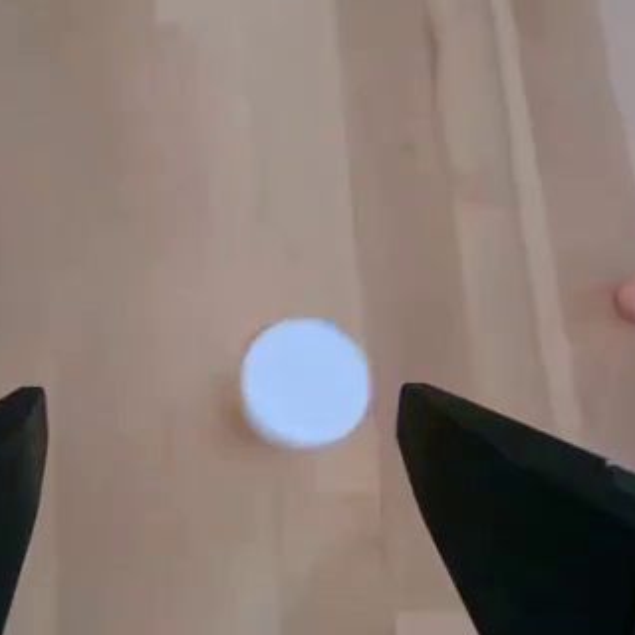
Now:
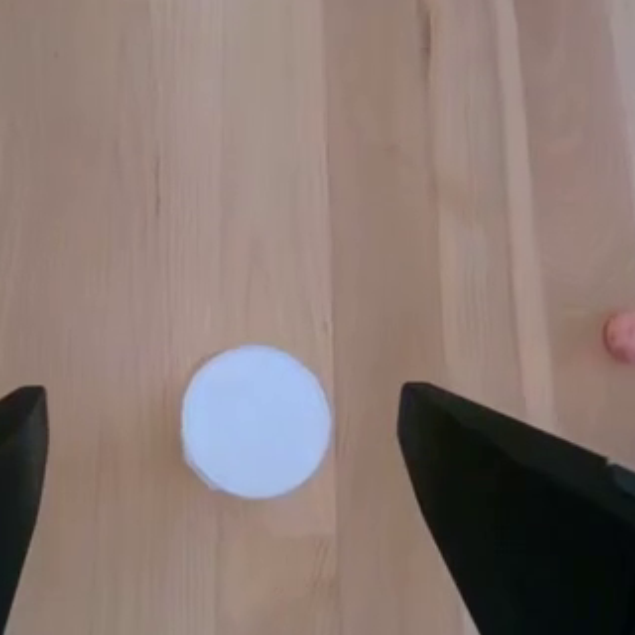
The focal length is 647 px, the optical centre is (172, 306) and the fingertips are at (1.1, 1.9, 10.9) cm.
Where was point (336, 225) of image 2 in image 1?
[362, 214]
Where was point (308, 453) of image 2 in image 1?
[352, 413]
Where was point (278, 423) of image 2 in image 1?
[327, 383]
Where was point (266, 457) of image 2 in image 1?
[315, 417]
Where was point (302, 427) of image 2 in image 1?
[344, 388]
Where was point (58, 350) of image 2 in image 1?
[123, 335]
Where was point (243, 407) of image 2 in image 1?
[295, 370]
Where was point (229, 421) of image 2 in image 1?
[285, 383]
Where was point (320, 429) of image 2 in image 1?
[361, 390]
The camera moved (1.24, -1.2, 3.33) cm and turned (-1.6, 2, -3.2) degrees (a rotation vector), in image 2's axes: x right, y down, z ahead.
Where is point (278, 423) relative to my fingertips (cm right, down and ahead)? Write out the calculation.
Same point in image 1: (327, 383)
Lens distortion: small
Corrected for the turn = (327, 383) rotated by (1.6, -2, 3.2) degrees = (299, 372)
Shift in y = 372 - 423 = -51 px
Pixels from centre = 372 - 306 = 66 px
Depth = (focal length * move down - pixels from centre * move ahead) / shift = (647 * (-1.2) - 66 * 3.33) / (-51) = (-776.4 - 219.78) / (-51) = -996.18 / (-51) = 19.5 cm
Right of the camera = (x - centre x) * depth / focal length = (278 - 172) * 19.5 / 647 = 3.2 cm
Down from the camera = (y - centre y) * depth / focal length = (423 - 306) * 19.5 / 647 = 3.5 cm
Offset = (right, down, depth) - fingertips = (3.2, 3.5, 19.5) - (1.1, 1.9, 10.9) = (2.1, 1.6, 8.6) cm
Between the fingers? no
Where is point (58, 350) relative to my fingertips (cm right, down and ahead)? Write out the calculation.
Same point in image 1: (123, 335)
Lens distortion: small
Corrected for the turn = (123, 335) rotated by (1.6, -2, 3.2) degrees = (99, 314)
Shift in x = 99 - 58 = 41 px
Pixels from centre = 99 - 172 = -73 px
Depth = (focal length * move right - pixels from centre * move ahead) / shift = (647 * 1.24 - (-73) * 3.33) / 41 = (802.28 - (-243.09)) / 41 = 1045.37 / 41 = 25.5 cm
Right of the camera = (x - centre x) * depth / focal length = (58 - 172) * 25.5 / 647 = -4.5 cm
Down from the camera = (y - centre y) * depth / focal length = (350 - 306) * 25.5 / 647 = 1.7 cm
Offset = (right, down, depth) - fingertips = (-4.5, 1.7, 25.5) - (1.1, 1.9, 10.9) = (-5.6, -0.2, 14.6) cm
Between the fingers? no
